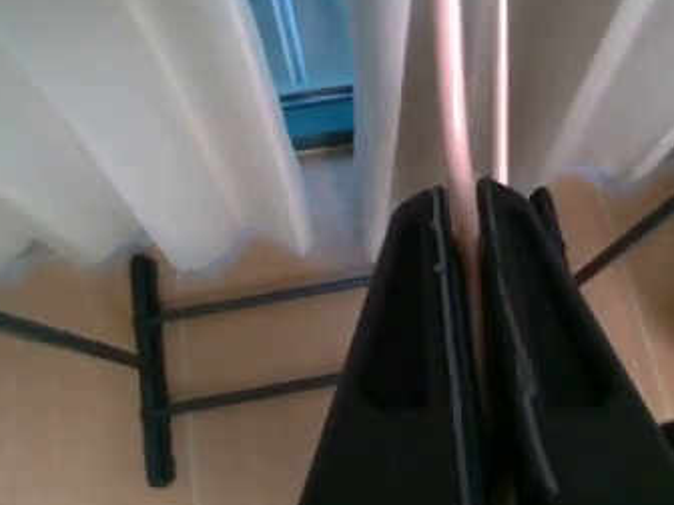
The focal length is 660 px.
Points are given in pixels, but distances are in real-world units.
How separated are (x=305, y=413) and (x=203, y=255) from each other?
0.345m

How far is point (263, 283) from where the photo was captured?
125.9 centimetres

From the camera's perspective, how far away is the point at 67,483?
3.730 feet

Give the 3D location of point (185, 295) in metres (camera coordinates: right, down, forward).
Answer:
(-0.278, 0.080, 1.259)

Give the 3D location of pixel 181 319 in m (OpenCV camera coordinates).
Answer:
(-0.280, 0.122, 1.239)

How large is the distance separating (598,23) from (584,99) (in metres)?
0.206

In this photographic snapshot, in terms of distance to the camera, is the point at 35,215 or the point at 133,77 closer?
the point at 133,77

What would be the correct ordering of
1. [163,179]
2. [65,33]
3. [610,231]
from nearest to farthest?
[65,33]
[163,179]
[610,231]

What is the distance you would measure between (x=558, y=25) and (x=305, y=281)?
2.146ft

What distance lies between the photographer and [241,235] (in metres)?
1.269

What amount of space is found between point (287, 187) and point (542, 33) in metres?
0.439

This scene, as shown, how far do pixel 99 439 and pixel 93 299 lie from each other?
256mm

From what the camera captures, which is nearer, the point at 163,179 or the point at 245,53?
the point at 245,53

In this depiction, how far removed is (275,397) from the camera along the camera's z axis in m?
1.172

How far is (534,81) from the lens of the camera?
950 mm

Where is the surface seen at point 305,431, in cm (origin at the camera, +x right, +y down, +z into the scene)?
(-5.1, 30.9, 114.7)

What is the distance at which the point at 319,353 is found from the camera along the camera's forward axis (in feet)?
3.923

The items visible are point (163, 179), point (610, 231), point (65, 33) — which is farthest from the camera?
point (610, 231)

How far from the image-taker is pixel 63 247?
1.197m

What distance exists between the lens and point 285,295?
4.057ft

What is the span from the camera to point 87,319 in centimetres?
124.9

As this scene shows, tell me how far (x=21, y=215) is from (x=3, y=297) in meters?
0.258

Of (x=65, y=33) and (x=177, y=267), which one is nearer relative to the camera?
(x=65, y=33)
